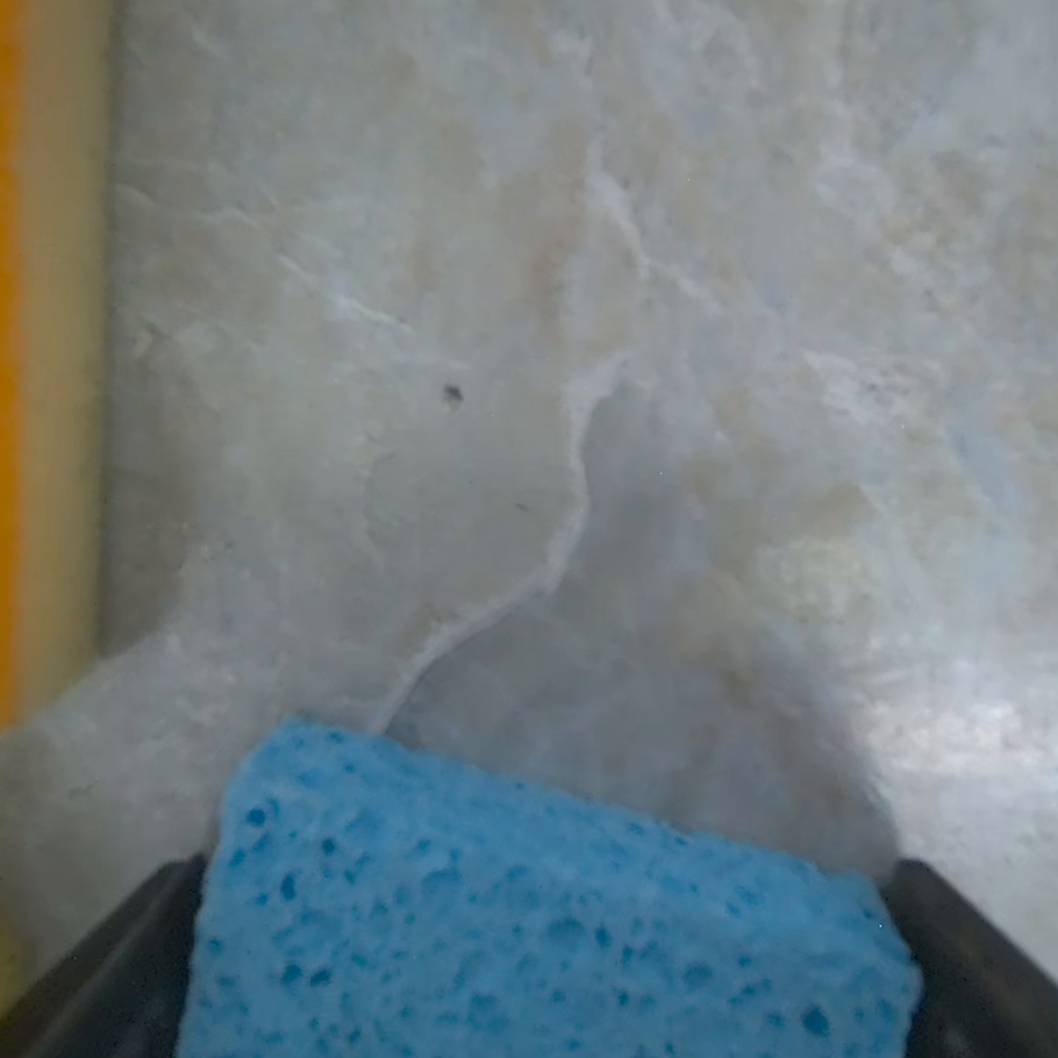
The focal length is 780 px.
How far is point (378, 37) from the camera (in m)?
0.087
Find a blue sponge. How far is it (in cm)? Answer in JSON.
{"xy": [485, 958], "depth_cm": 7.7}
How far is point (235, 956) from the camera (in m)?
0.077
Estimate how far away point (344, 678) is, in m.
0.095
